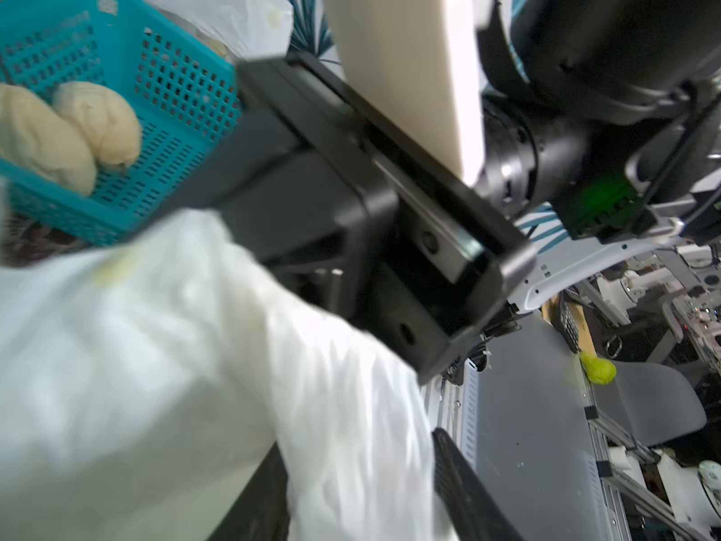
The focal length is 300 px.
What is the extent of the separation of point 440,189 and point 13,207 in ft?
1.245

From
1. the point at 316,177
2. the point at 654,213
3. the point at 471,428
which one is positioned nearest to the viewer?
the point at 316,177

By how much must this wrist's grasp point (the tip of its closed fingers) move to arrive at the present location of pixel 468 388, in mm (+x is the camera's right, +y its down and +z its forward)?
(190, 145, 438)

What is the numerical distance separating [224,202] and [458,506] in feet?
0.268

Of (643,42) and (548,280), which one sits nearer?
(643,42)

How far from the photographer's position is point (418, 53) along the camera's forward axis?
0.210ft

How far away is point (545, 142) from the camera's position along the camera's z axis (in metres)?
0.112

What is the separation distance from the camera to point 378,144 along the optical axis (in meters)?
0.085

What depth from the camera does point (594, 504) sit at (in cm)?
59.6

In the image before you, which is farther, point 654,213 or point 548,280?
point 548,280

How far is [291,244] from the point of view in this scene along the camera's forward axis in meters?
0.063

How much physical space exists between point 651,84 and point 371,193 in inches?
3.72

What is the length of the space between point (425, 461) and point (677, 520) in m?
1.132

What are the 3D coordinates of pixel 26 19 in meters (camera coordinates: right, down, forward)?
(-0.279, -0.197, 0.256)

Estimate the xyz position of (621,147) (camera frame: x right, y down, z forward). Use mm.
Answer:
(114, -50, 131)

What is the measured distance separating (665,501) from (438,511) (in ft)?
3.800

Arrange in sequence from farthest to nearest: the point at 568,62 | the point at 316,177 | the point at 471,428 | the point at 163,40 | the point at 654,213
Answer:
the point at 471,428, the point at 163,40, the point at 654,213, the point at 568,62, the point at 316,177

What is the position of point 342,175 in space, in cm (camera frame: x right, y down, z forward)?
(-0.4, -2.0, 6.9)

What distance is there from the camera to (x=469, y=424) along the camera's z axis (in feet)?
1.625

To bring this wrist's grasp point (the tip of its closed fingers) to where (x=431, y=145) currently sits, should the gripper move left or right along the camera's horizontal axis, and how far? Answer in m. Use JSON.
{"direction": "right", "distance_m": 0.017}

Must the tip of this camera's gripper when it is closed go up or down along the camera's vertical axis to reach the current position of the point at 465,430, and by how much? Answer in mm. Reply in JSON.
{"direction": "down", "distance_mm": 190}

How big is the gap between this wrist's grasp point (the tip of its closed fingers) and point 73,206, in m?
0.252

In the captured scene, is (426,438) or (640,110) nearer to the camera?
(426,438)

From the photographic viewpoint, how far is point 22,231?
0.902 ft

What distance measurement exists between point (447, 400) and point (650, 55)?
48.3 cm

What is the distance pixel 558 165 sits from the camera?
12.1cm

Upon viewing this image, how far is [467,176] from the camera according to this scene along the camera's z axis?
0.076 metres
